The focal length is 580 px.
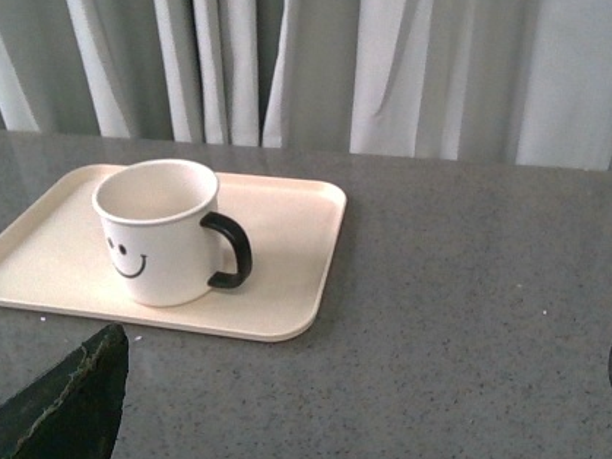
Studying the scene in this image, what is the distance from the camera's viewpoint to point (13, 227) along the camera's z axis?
0.56 meters

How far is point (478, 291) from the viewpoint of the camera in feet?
1.56

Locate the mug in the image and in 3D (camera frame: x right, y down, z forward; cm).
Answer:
(157,230), at (-10.7, 0.0, 42.3)

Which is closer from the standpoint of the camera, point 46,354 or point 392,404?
point 392,404

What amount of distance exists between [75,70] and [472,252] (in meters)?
0.54

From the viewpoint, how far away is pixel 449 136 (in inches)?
25.79

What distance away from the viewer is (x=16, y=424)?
7.4 cm

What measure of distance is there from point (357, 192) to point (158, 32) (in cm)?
29.9

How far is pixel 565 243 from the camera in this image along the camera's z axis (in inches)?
20.93

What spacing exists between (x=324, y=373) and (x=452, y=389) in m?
0.09

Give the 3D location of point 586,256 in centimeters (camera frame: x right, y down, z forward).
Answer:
(25.1, 2.4, 51.3)

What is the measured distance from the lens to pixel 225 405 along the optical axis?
0.39 metres

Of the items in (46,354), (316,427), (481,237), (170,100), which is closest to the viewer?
(316,427)

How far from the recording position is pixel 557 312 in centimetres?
45.4

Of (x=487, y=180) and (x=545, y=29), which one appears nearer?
(x=545, y=29)

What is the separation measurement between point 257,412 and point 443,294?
18.3cm

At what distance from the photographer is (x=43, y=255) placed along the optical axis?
53.4 cm

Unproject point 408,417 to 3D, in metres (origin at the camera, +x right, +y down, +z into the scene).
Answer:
(0.066, 0.121, 0.375)
